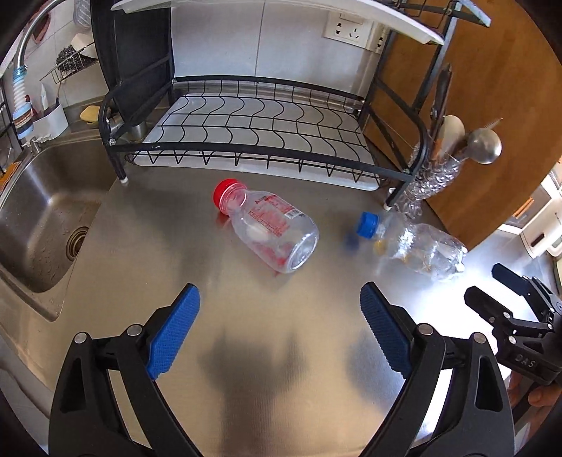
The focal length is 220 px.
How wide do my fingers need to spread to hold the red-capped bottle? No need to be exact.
~2 inches
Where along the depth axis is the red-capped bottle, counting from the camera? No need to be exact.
~7 inches
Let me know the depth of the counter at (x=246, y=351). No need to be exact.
~7 inches
